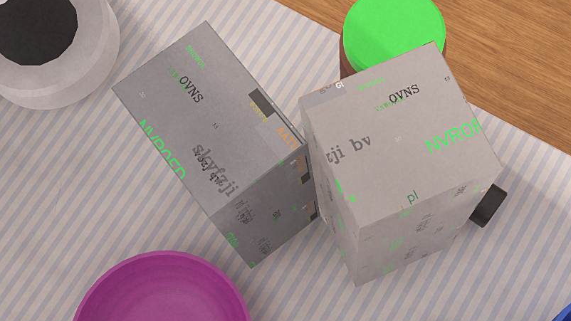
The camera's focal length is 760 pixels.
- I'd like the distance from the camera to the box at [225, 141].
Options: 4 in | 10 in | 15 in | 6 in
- 15 in
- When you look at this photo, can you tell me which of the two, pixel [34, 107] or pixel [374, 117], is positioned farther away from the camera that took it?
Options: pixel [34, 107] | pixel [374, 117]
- pixel [34, 107]
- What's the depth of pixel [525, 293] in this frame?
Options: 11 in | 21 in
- 21 in
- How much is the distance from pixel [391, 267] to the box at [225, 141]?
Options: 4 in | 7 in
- 7 in
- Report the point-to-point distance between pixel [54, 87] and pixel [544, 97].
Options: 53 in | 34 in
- 34 in
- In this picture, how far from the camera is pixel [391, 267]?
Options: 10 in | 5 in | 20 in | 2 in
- 20 in
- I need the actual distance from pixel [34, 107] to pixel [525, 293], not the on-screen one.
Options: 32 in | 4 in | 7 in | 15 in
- 15 in
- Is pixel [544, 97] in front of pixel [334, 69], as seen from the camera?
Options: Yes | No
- No
